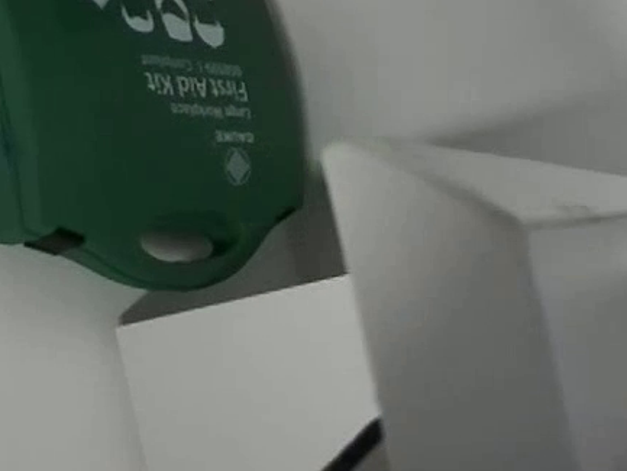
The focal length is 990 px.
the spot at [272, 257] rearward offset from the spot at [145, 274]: 24.0 centimeters
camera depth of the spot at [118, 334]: 101.7 centimeters
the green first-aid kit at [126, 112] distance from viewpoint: 95.5 centimeters
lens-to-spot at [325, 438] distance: 85.5 centimeters
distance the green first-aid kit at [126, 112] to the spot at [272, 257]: 30.8 centimeters
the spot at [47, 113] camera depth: 89.3 centimeters
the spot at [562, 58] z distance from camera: 98.6 centimeters
